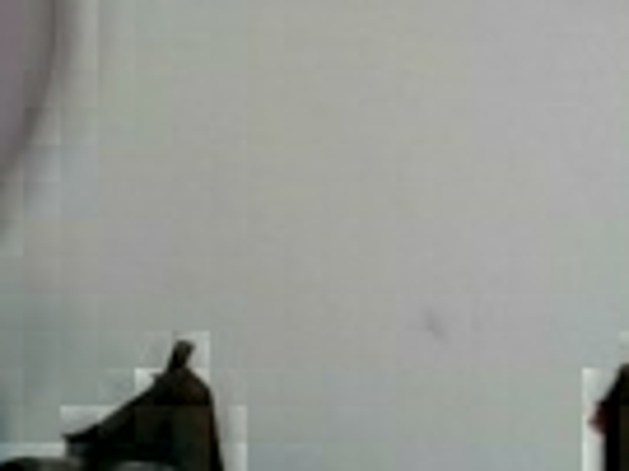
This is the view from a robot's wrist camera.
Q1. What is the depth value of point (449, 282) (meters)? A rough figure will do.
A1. 0.54 m

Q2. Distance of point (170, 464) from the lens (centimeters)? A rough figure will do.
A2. 14 cm

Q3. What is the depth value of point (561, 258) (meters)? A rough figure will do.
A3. 0.55 m

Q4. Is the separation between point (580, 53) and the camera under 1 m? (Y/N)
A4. Y

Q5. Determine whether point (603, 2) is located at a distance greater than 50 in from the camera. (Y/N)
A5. N

